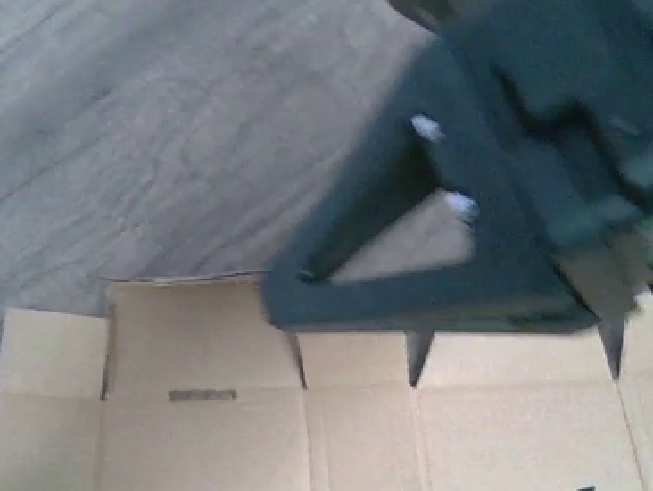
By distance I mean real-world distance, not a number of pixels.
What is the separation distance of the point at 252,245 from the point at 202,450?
10.5 centimetres

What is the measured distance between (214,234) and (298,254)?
17.8 cm

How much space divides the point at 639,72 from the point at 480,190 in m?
0.04

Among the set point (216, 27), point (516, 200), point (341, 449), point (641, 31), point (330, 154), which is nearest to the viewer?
point (641, 31)

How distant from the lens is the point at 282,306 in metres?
0.18

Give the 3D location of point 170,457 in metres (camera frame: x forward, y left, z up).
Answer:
(0.302, 0.070, -0.095)

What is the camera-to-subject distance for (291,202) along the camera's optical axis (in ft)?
1.20

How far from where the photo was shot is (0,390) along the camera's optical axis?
31.4 centimetres

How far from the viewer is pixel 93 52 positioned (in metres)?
0.41

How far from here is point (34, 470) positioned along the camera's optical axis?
297 mm

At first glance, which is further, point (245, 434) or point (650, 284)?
point (245, 434)

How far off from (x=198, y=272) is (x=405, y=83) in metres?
0.20

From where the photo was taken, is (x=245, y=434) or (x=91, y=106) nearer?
(x=245, y=434)

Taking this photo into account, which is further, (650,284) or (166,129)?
(166,129)

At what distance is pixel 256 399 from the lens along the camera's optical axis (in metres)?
0.32

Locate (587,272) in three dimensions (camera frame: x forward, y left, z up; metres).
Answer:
(0.135, -0.048, -0.005)

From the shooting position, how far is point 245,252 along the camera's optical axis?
352 mm

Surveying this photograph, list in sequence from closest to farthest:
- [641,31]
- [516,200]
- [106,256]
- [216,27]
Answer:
1. [641,31]
2. [516,200]
3. [106,256]
4. [216,27]

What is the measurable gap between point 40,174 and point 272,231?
0.440ft

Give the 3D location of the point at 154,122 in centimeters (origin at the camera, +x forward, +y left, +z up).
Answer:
(38.9, 9.7, 6.9)

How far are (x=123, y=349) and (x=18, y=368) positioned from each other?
0.05m

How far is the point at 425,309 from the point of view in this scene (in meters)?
0.16

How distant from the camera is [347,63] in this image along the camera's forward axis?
410 millimetres
